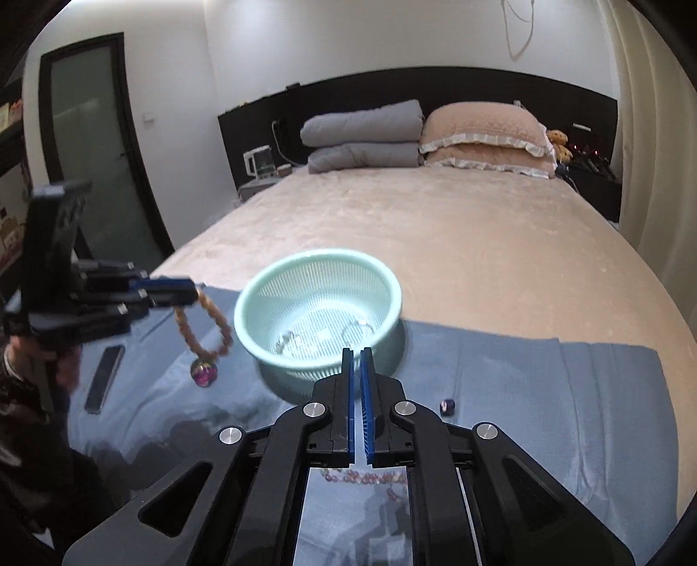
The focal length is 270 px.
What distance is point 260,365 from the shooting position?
34.4cm

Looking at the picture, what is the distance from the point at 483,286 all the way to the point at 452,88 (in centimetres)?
140.0

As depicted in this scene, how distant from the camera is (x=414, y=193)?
0.812 meters

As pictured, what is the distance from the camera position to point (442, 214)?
65.2cm

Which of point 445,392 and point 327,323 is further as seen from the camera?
point 327,323

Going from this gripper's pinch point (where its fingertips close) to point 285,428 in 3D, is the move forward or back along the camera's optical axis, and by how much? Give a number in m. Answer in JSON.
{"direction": "back", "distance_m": 0.058}

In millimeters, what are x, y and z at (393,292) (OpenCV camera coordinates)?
(54, 3, 315)

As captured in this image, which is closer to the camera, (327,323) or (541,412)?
(541,412)

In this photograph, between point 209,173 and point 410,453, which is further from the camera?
point 209,173

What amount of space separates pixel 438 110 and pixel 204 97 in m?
1.820

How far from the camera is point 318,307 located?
413 millimetres

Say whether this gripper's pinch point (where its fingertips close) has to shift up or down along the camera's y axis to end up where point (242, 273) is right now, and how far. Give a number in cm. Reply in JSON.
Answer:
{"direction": "up", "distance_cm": 7.3}

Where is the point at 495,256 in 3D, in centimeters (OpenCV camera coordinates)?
(28.8, -6.6, 46.4)

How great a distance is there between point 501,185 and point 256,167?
4.919ft

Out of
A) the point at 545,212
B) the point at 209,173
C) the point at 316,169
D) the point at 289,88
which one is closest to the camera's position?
the point at 545,212

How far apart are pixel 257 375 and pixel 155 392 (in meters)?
0.182

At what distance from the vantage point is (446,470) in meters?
0.053

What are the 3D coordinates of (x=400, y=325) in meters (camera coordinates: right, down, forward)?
(0.073, 0.049, 0.367)

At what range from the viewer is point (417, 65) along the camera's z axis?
1130 mm

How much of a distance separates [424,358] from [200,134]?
225.6cm

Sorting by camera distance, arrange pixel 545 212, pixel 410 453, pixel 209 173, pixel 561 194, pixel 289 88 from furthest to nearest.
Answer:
pixel 209 173 → pixel 289 88 → pixel 561 194 → pixel 545 212 → pixel 410 453

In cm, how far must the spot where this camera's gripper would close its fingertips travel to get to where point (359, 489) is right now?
17.2

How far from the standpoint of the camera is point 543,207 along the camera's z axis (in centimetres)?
63.5

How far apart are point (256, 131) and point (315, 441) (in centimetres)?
219.5

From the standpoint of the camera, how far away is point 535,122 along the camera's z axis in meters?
0.857

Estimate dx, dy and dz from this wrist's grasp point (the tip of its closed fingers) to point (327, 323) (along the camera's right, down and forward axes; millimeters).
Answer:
(-31, 12, 257)

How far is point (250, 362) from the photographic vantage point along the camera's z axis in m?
0.350
